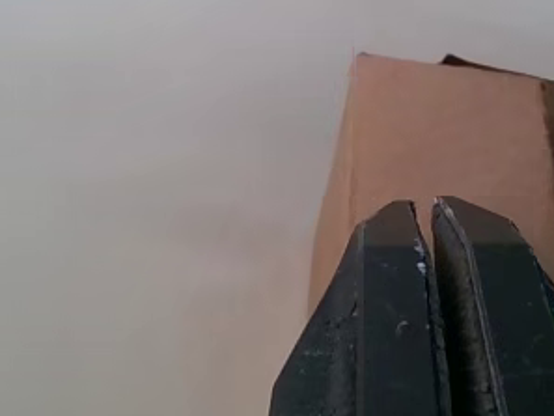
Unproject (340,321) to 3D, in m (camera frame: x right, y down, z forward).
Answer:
(0.006, 0.011, 0.070)

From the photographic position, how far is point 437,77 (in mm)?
126

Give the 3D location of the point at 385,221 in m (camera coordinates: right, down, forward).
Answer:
(0.013, 0.001, 0.084)

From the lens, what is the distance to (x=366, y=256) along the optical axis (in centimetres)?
7.6

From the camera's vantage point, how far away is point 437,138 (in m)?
0.115

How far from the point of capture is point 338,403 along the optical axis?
0.063 metres

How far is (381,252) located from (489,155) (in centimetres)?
4.2

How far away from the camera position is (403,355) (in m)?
0.064

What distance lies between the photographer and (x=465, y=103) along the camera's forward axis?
12.1 centimetres

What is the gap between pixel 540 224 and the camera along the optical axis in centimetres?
10.1

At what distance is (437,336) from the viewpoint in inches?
2.61

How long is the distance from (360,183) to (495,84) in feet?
0.112

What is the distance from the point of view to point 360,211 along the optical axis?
0.106 m

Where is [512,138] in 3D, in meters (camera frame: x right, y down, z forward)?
(0.037, -0.011, 0.113)
